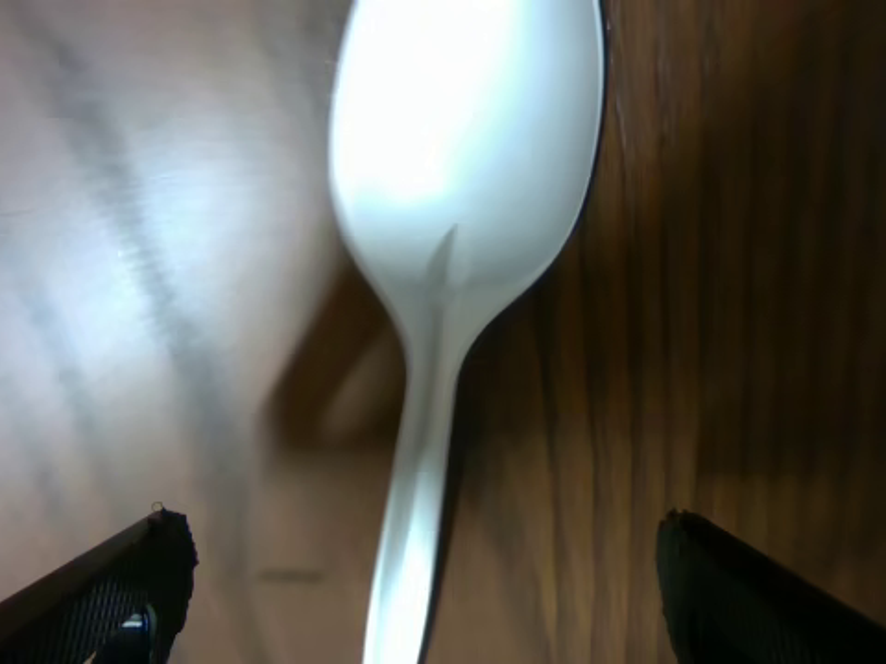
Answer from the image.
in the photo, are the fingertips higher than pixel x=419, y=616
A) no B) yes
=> B) yes
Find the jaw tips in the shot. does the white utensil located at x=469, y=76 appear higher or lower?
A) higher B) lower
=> A) higher
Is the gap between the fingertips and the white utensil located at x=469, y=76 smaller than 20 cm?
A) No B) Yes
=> B) Yes
